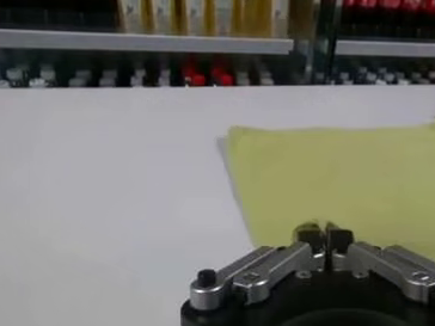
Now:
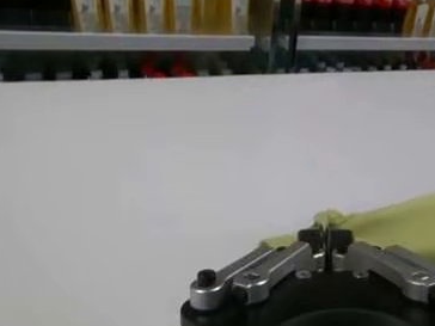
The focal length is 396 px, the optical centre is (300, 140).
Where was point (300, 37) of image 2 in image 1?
[340, 42]
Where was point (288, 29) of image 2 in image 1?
[328, 33]
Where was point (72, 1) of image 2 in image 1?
[118, 4]
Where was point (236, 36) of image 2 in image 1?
[274, 39]
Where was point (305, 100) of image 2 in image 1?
[330, 114]
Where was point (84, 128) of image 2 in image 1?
[101, 137]
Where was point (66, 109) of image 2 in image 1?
[88, 116]
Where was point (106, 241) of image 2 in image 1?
[98, 262]
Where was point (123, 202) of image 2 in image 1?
[123, 219]
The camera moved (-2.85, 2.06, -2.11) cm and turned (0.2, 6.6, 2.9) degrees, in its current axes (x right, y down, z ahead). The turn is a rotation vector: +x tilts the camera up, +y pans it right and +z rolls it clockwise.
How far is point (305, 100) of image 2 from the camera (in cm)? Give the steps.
Match in image 1: (330, 114)
Lens distortion: small
Without the rotation = (330, 114) rotated by (-0.2, -6.6, -2.9) degrees = (283, 115)
Shift in x = 283 - 305 = -22 px
Pixels from centre = 283 - 300 = -17 px
Depth = (focal length * move right - pixels from centre * move ahead) / shift = (396 * (-2.85) - (-17) * (-2.11)) / (-22) = (-1128.6 - 35.87) / (-22) = -1164.47 / (-22) = 52.9 cm
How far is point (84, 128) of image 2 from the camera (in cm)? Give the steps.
Match in image 1: (101, 137)
Lens distortion: small
Without the rotation = (101, 137) rotated by (-0.2, -6.6, -2.9) degrees = (40, 150)
Shift in x = 40 - 84 = -44 px
Pixels from centre = 40 - 300 = -260 px
Depth = (focal length * move right - pixels from centre * move ahead) / shift = (396 * (-2.85) - (-260) * (-2.11)) / (-44) = (-1128.6 - 548.6) / (-44) = -1677.2 / (-44) = 38.1 cm
